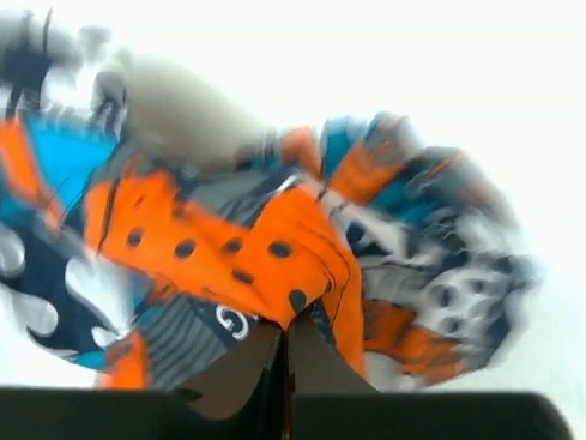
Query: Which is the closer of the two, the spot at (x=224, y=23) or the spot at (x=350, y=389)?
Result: the spot at (x=350, y=389)
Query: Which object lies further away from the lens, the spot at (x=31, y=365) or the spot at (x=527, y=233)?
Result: the spot at (x=31, y=365)
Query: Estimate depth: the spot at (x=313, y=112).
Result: roughly 0.360 m
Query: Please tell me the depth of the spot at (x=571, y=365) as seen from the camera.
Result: roughly 0.352 m
